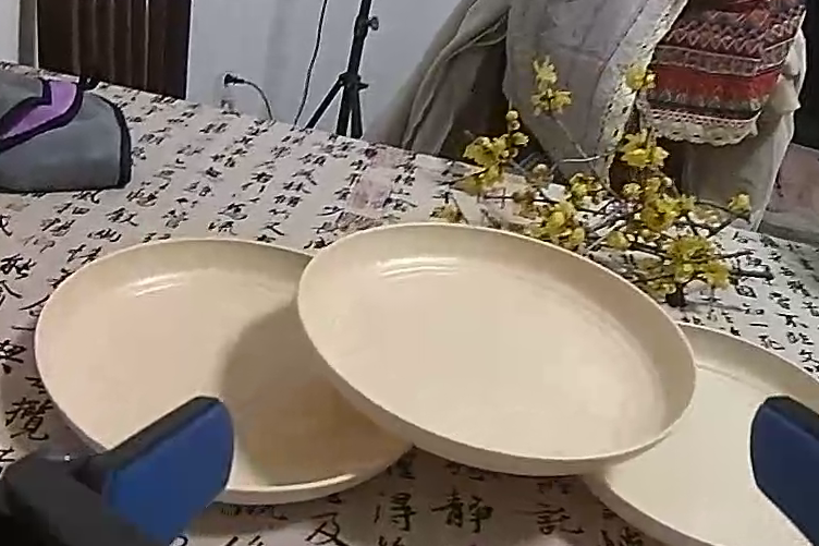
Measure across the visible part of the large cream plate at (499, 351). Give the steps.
True size: about 19.4 cm
Edge pixels: (300, 290), (683, 408)
Size in the image = sqrt((683 - 300)^2 + (408 - 290)^2) = 401 px
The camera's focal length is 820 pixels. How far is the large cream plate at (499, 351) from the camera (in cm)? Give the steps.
Distance from the camera = focal length * true size / size in the image = 820 * 19.4 / 401 = 39.7 cm
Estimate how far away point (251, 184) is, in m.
0.598
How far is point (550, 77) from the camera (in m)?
0.659
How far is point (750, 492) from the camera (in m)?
0.407
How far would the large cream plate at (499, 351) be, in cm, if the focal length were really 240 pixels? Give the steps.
Distance from the camera = focal length * true size / size in the image = 240 * 19.4 / 401 = 11.6 cm
